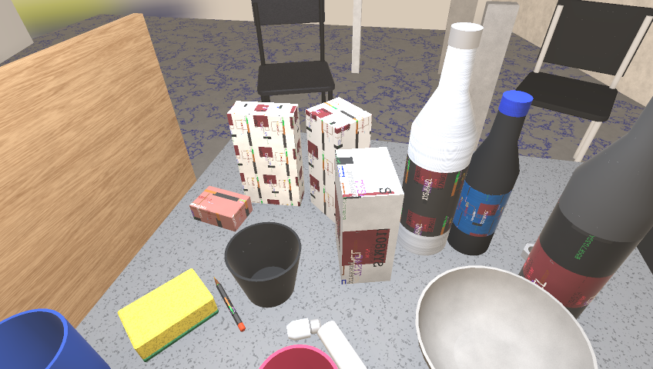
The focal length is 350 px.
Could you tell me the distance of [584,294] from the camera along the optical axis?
0.379 meters

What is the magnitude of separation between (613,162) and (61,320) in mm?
518

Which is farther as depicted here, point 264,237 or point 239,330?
point 264,237

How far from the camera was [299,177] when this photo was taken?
56.1 centimetres

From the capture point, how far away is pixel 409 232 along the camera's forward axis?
0.491 meters

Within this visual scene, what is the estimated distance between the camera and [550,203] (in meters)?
0.585

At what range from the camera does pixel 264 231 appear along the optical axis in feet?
1.515

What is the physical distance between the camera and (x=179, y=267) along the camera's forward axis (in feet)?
1.629

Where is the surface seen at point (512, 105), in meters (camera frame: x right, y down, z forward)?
(0.198, -0.084, 0.374)

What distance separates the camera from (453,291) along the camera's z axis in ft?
1.385

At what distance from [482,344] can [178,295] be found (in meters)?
0.359

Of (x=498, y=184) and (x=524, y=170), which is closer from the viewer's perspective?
(x=498, y=184)

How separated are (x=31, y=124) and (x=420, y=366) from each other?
621 millimetres

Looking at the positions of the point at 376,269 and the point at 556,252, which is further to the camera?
the point at 376,269

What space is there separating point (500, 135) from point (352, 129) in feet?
0.577

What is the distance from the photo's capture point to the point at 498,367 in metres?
0.381

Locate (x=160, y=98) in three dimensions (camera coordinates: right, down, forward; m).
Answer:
(-0.368, -0.192, 0.781)
